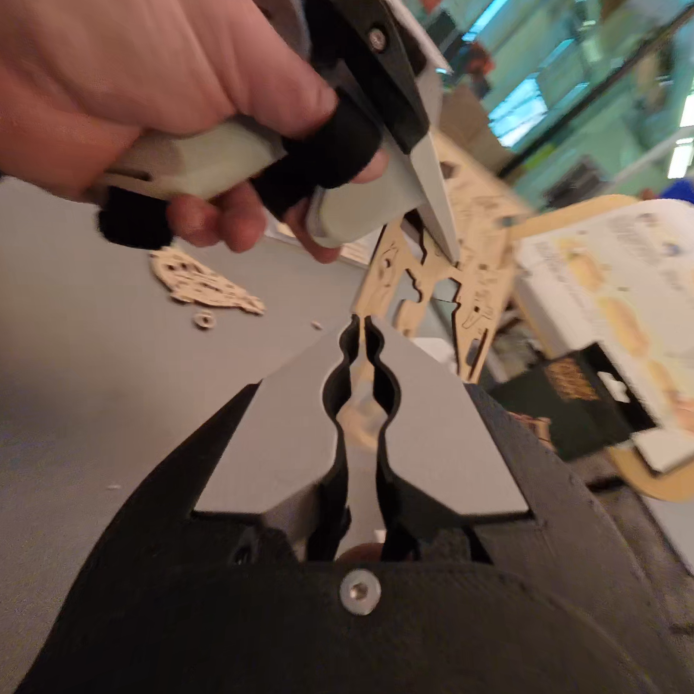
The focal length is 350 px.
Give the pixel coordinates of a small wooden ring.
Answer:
[204,321]

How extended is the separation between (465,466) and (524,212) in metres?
0.193

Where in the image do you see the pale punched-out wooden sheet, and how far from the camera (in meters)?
(386, 278), 0.165 meters

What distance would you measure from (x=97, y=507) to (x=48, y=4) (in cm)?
19.8

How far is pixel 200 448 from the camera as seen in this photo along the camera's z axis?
0.254 ft

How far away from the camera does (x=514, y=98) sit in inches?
191.95

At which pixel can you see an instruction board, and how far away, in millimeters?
(621, 295), 394 millimeters

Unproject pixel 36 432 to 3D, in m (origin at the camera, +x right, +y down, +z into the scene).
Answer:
(-0.156, 0.043, 0.184)

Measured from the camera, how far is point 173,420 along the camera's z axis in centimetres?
23.1

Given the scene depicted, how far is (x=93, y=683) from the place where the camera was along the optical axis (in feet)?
0.138

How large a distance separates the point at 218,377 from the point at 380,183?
0.187m

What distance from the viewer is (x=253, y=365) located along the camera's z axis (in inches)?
11.70

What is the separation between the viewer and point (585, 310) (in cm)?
38.7

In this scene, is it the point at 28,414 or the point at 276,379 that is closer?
the point at 276,379

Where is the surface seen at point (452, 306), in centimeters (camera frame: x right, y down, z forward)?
(23.0, -8.8, 72.9)

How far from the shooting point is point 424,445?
76 millimetres

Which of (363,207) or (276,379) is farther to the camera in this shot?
(363,207)

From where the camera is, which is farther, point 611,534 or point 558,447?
point 558,447

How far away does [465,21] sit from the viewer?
4640mm

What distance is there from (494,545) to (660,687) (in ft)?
0.077
